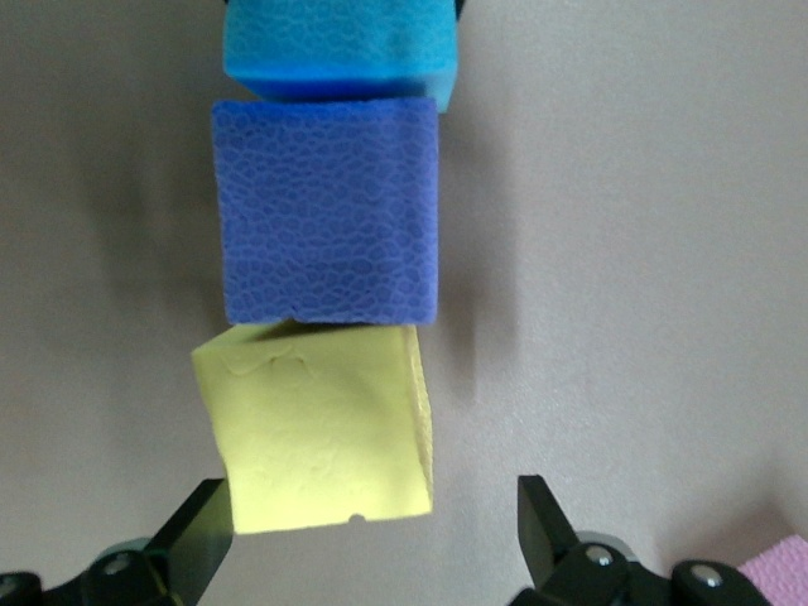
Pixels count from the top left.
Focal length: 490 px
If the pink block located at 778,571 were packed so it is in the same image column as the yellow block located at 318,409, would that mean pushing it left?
yes
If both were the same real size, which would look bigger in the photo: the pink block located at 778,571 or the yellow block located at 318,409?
the yellow block
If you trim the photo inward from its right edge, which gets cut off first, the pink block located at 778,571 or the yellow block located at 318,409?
the pink block
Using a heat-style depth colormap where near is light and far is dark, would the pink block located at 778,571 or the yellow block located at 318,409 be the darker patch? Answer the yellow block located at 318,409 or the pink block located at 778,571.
the pink block
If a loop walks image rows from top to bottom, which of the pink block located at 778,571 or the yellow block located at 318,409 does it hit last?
the pink block
